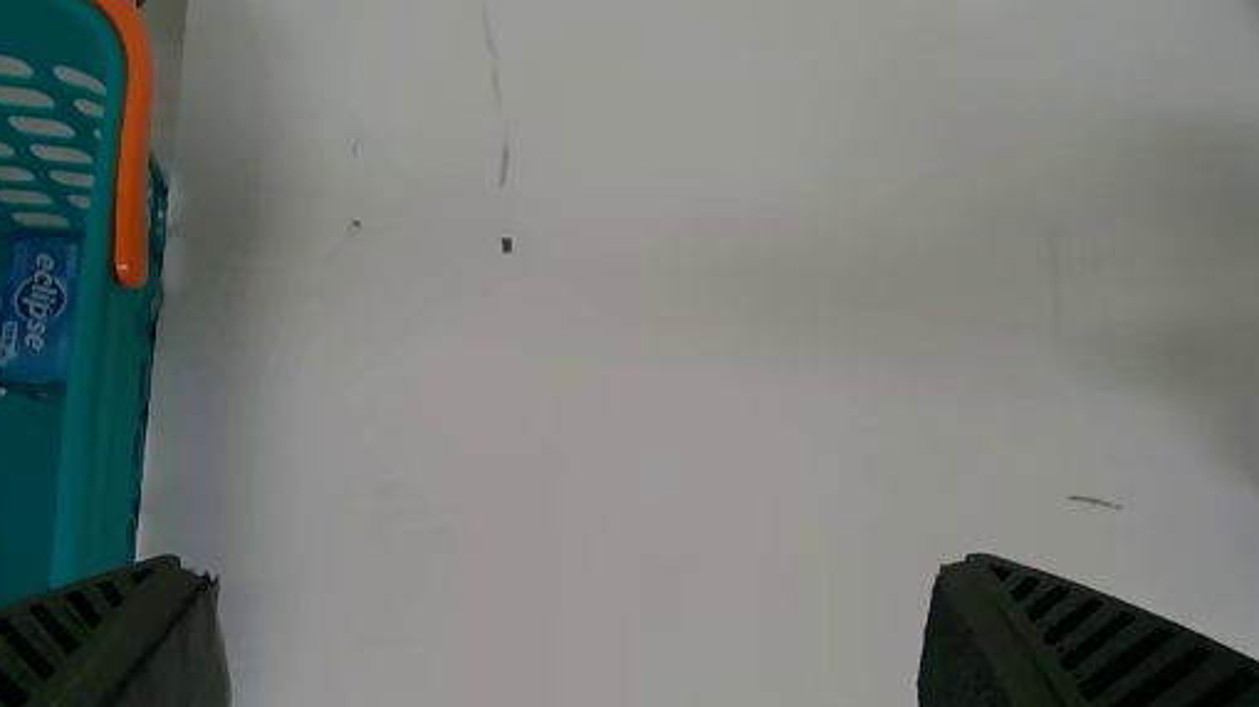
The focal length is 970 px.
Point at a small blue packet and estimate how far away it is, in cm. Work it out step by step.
Location: (35, 312)
Edge pixels: (26, 393), (46, 236)
Size in the image = √((46 − 26)² + (393 − 236)²) = 158 px
Real size ≈ 8.0 cm
Depth = focal length × real size ÷ size in the image = 970 × 8.0 ÷ 158 = 49.1 cm
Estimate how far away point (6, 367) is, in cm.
46.0
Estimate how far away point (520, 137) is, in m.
0.390
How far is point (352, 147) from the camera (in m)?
0.381
